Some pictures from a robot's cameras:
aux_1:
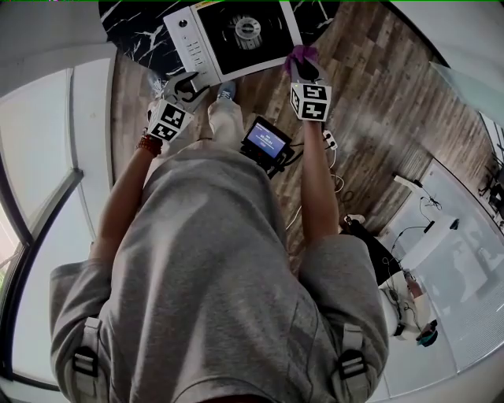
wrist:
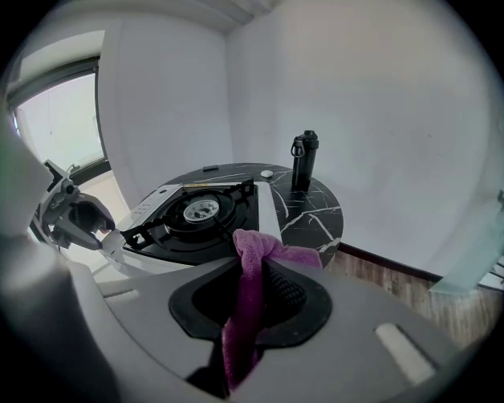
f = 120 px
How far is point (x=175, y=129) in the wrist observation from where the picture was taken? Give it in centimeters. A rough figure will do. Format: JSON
{"answer_cm": 71}
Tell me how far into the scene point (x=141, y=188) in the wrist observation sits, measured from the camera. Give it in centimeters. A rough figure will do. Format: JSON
{"answer_cm": 65}
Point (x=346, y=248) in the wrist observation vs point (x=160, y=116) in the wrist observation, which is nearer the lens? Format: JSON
{"answer": "point (x=160, y=116) in the wrist observation"}
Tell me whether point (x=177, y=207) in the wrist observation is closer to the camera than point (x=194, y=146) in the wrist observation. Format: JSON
{"answer": true}
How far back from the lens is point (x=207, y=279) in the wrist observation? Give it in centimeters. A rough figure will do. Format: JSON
{"answer_cm": 6}
